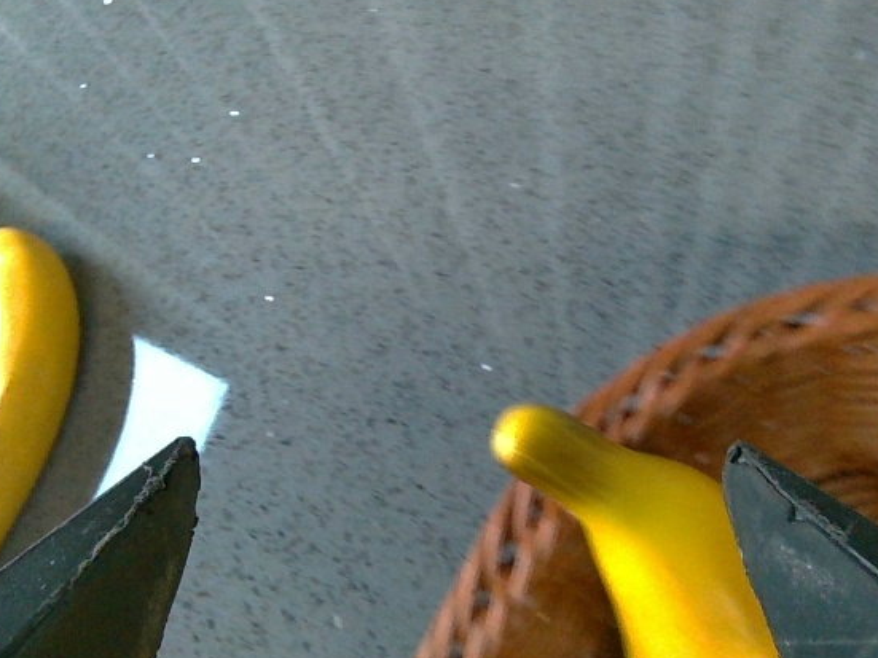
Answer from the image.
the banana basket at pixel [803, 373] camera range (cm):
16
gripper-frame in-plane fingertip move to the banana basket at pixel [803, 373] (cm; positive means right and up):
[9, -2]
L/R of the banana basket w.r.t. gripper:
right
